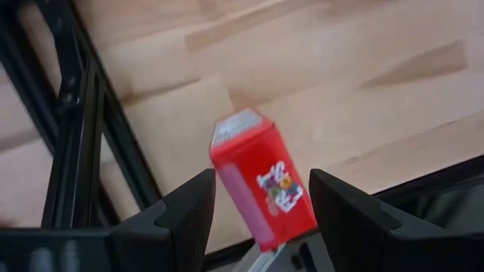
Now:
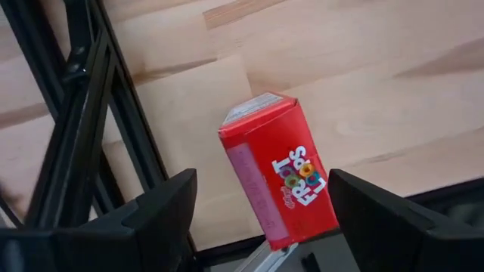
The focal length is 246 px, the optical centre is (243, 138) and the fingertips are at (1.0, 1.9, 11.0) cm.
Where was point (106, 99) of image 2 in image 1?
[99, 127]
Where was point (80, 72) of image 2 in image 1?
[74, 103]
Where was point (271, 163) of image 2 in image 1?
[256, 178]
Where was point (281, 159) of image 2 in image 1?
[264, 173]
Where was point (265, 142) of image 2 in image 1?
[249, 160]
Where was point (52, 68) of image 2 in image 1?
[43, 98]
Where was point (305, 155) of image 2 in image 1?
[284, 168]
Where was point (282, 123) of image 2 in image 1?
[263, 143]
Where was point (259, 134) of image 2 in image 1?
[243, 153]
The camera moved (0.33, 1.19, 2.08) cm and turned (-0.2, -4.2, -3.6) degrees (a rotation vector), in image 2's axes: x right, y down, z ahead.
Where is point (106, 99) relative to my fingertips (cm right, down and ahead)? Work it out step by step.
Same point in image 1: (99, 127)
Lens distortion: small
Without the rotation = (99, 127) rotated by (0.2, 4.2, 3.6) degrees = (123, 118)
Shift in y = 118 - 99 = 19 px
Pixels from centre = 118 - 138 = -20 px
Depth = (focal length * move down - pixels from centre * move ahead) / shift = (246 * 1.19 - (-20) * 2.08) / 19 = (292.74 - (-41.6)) / 19 = 334.34 / 19 = 17.6 cm
Right of the camera = (x - centre x) * depth / focal length = (106 - 243) * 17.6 / 246 = -9.8 cm
Down from the camera = (y - centre y) * depth / focal length = (99 - 138) * 17.6 / 246 = -2.8 cm
From the fingertips = (right, down, depth) - fingertips = (-9.8, -2.8, 17.6) - (1.0, 1.9, 11.0) = (-10.8, -4.7, 6.6) cm
If I closed now, would that point be between the fingertips? no
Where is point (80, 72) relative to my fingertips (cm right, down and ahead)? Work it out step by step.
Same point in image 1: (74, 103)
Lens distortion: small
Without the rotation = (74, 103) rotated by (0.2, 4.2, 3.6) degrees = (102, 94)
Shift in x = 102 - 80 = 22 px
Pixels from centre = 102 - 243 = -141 px
Depth = (focal length * move right - pixels from centre * move ahead) / shift = (246 * 0.33 - (-141) * 2.08) / 22 = (81.18 - (-293.28)) / 22 = 374.46 / 22 = 17.0 cm
Right of the camera = (x - centre x) * depth / focal length = (80 - 243) * 17.0 / 246 = -11.3 cm
Down from the camera = (y - centre y) * depth / focal length = (72 - 138) * 17.0 / 246 = -4.6 cm
From the fingertips = (right, down, depth) - fingertips = (-11.3, -4.6, 17.0) - (1.0, 1.9, 11.0) = (-12.3, -6.5, 6.0) cm
If I closed now, would that point be between the fingertips? no
